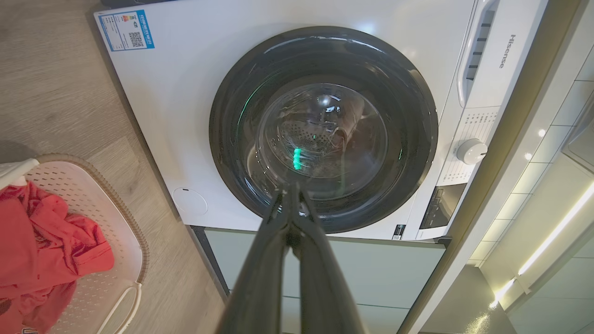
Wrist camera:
To be horizontally centred in the photo, the clothing would need to move right.
Moving the white knob over to the washing machine located at (339, 96) requires a horizontal shift in the frame to the left.
Sliding the clothing over to the white knob would move it in the image in this vertical direction: up.
The side of the image the white knob must move toward to reach the laundry basket located at (65, 175) is the left.
